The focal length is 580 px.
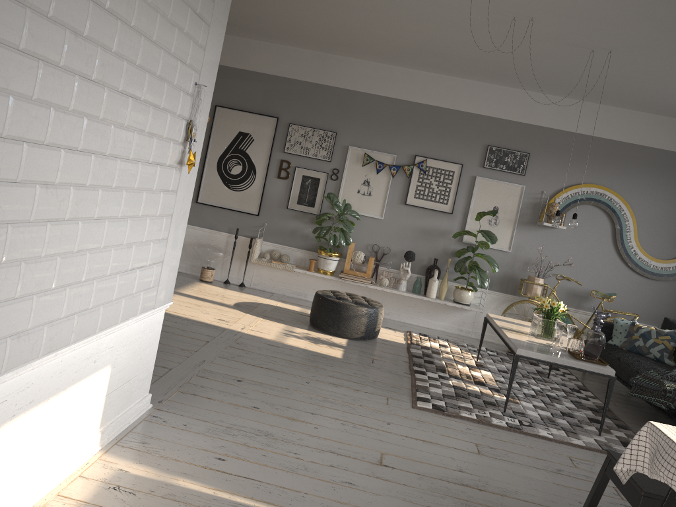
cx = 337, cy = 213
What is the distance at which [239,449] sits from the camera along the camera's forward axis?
2.92m

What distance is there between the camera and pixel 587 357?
4.36 meters

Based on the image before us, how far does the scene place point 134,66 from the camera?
2217 mm

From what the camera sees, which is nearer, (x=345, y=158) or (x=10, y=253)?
(x=10, y=253)

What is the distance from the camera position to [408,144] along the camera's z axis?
7.04m

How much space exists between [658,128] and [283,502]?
6.20 meters

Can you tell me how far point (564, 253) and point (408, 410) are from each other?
12.2 ft

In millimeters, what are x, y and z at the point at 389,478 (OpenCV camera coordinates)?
(261, 1337, 2944)

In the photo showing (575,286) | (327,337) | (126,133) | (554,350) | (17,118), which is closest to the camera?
(17,118)

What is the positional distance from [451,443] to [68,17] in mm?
3095

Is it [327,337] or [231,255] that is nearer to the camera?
[327,337]

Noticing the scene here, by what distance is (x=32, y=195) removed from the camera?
176 cm

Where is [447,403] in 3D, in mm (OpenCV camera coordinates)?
(793, 1375, 4240)

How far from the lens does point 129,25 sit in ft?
6.98

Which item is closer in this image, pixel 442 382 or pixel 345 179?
pixel 442 382

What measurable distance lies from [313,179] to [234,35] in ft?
6.65

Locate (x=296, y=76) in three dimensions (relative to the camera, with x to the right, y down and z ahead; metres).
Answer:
(-0.51, -1.68, 7.15)

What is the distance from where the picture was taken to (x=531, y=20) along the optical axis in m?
4.59

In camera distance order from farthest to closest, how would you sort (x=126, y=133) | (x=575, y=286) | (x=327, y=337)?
1. (x=575, y=286)
2. (x=327, y=337)
3. (x=126, y=133)

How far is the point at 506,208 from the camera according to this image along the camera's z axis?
6914 millimetres

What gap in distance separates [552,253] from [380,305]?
2386 mm

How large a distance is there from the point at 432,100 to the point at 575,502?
4852mm

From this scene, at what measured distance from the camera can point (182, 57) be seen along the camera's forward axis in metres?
2.63
